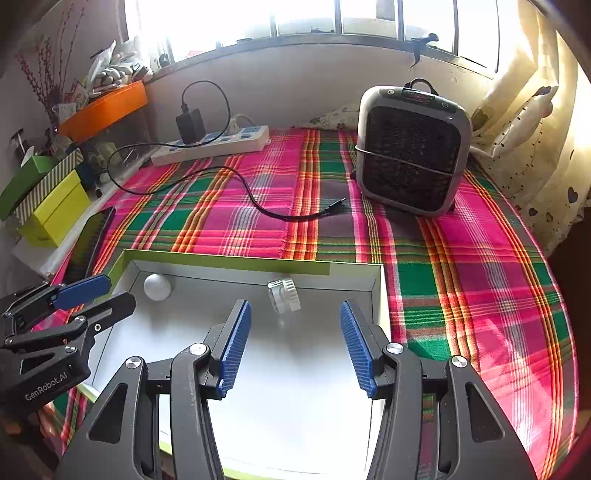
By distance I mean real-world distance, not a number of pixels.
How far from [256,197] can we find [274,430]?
243 millimetres

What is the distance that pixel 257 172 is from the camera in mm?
314

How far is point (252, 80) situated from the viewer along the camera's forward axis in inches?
15.82

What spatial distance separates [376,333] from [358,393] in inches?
2.72

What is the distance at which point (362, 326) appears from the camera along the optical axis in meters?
0.09

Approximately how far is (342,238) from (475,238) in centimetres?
16.2

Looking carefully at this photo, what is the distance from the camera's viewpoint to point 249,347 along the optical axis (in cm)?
15.1

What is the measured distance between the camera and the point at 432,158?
172 mm

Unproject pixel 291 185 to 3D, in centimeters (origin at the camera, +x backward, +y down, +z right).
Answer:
(-28.5, -8.1, -0.2)

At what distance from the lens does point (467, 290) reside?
16.1cm

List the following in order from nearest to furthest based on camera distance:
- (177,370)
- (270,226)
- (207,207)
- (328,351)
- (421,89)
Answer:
(177,370) < (328,351) < (270,226) < (207,207) < (421,89)

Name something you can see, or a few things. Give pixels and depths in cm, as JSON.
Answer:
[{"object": "ribbed cap", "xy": [284, 295], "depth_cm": 15.0}, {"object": "white ball", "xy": [157, 285], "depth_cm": 17.0}, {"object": "small grey fan heater", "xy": [409, 151], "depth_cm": 18.2}]

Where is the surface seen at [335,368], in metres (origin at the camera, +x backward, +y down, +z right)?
(-0.136, 0.081, 0.028)

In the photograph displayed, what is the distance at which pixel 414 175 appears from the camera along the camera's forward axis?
0.19 metres

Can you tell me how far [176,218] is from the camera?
0.26 metres

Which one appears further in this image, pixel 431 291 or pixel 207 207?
pixel 207 207

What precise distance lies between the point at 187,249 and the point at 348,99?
17.15 inches

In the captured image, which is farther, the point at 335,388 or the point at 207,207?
the point at 207,207
